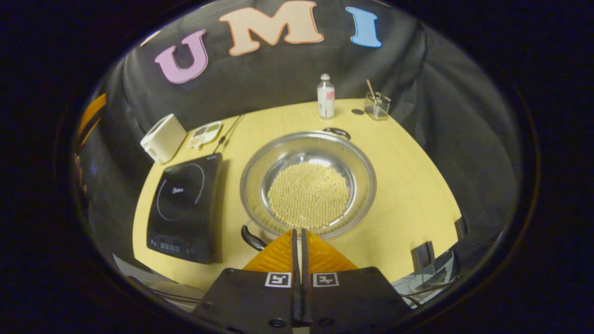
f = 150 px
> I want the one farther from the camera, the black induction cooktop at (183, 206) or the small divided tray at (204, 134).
The small divided tray lies farther out.
